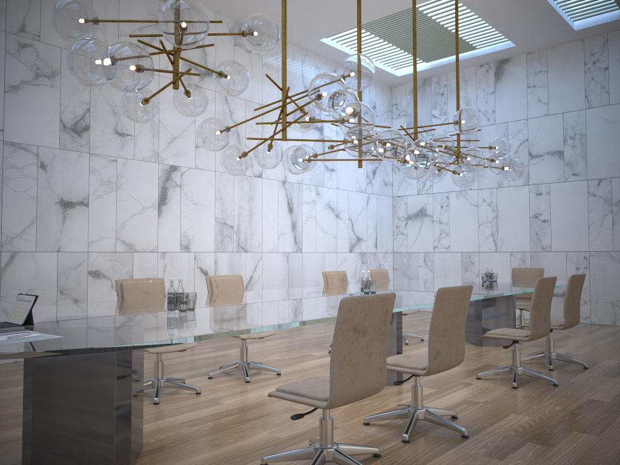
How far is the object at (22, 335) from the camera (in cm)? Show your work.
Endpoints: (2, 337), (38, 332)
True size: about 16.1 cm
Size in the image = sqrt((38 - 2)^2 + (337 - 332)^2) = 36 px
Focal length: about 540 px
Depth = focal length * true size / size in the image = 540 * 16.1 / 36 = 241.5 cm
